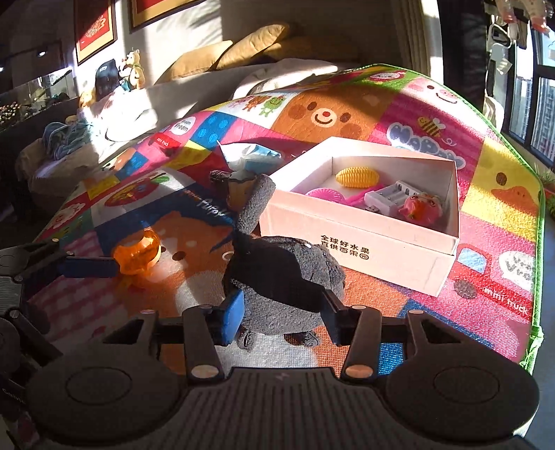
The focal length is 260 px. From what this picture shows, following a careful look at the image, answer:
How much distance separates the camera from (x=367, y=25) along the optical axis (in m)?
0.887

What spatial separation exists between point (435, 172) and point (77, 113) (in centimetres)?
264.8

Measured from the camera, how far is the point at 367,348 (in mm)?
66

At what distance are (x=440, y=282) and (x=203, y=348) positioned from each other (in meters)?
0.206

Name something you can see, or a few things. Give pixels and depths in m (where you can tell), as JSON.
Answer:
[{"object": "yellow corn toy", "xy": [358, 177], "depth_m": 0.360}, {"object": "dark grey plush toy", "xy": [282, 277]}, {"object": "blue-white tissue pack", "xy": [254, 154], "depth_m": 0.363}, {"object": "colourful play mat", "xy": [489, 221], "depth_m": 0.279}, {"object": "white charger", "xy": [391, 196], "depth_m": 0.336}, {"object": "white box", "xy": [356, 249], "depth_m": 0.227}]

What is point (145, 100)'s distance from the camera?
1346 millimetres

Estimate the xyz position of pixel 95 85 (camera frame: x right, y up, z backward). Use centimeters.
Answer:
(-152.5, 117.6, -155.8)

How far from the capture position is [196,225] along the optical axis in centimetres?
33.2

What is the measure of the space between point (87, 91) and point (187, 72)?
4.556ft

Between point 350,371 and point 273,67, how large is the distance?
3.485 ft

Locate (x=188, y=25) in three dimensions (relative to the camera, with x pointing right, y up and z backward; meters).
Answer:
(-0.557, 1.243, -1.207)

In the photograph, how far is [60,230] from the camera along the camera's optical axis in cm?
40.4

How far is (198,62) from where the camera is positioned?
116.3 centimetres

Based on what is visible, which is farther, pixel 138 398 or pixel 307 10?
pixel 307 10

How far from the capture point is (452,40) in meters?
0.635

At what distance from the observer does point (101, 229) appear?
337 millimetres

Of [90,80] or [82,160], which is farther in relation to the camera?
[90,80]

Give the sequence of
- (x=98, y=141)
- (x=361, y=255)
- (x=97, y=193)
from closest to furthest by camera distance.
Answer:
(x=361, y=255), (x=97, y=193), (x=98, y=141)
